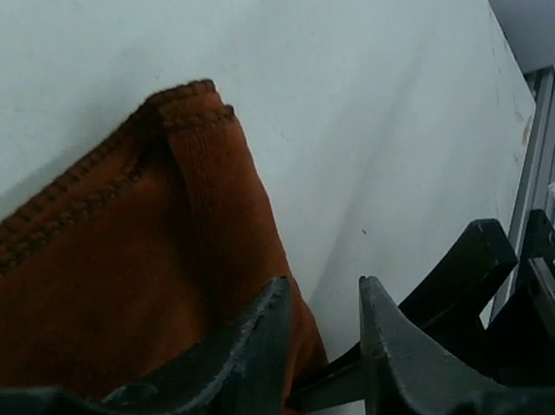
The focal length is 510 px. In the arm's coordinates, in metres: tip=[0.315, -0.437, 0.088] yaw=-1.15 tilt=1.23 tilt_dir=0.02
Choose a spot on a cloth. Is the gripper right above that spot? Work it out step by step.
Cloth: pixel (151, 244)
Spot straight below the gripper: (218, 284)
Offset right in the picture ≈ -0.025 m
Offset up in the picture ≈ 0.013 m
Picture right, in the arm's axes = (cos(yaw), sin(yaw)) = (cos(-1.15), sin(-1.15)) = (0.408, -0.913)
Picture up, in the arm's axes = (-sin(yaw), cos(yaw)) = (0.913, 0.408)
Move = offset right × picture right + offset up × picture up = -0.025 × (0.408, -0.913) + 0.013 × (0.913, 0.408) = (0.002, 0.028) m
Target = tip + move = (0.315, -0.437) + (0.002, 0.028) = (0.317, -0.409) m
Distance to move = √(0.002² + 0.028²) = 0.028 m
Lined up (within 0.02 m)? 0.028 ≥ 0.02, so no
